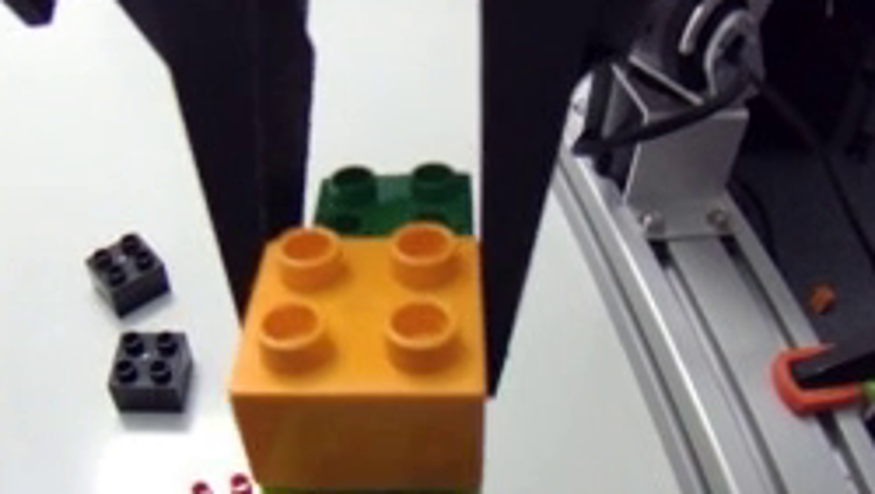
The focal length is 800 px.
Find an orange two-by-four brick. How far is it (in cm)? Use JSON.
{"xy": [355, 383], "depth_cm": 9.7}
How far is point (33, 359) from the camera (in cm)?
36.7
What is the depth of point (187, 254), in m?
0.411
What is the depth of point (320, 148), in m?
0.466
